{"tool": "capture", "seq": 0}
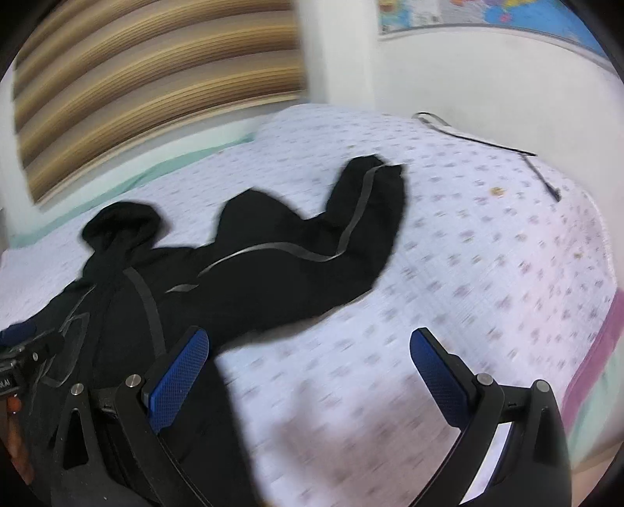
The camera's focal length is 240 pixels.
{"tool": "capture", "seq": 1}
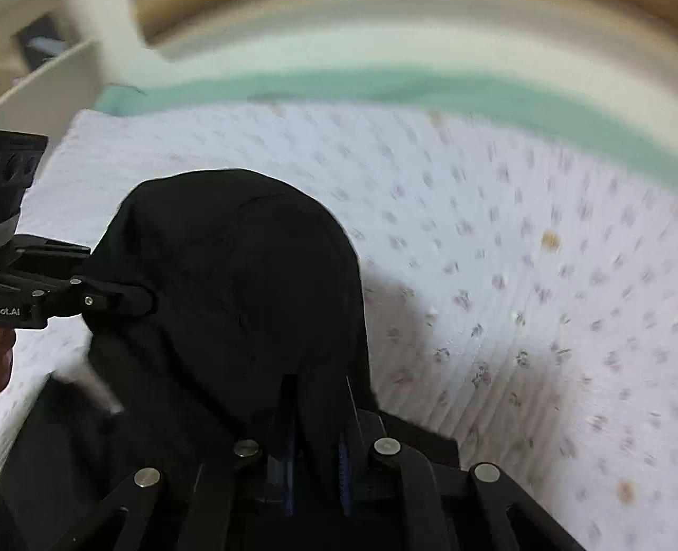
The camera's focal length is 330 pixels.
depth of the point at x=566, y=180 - 229 mm
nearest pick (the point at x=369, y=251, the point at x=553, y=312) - the point at x=553, y=312
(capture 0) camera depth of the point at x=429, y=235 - 301 mm
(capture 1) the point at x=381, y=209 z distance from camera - 282 mm
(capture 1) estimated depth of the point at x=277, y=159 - 369 mm
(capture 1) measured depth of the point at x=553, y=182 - 233 mm
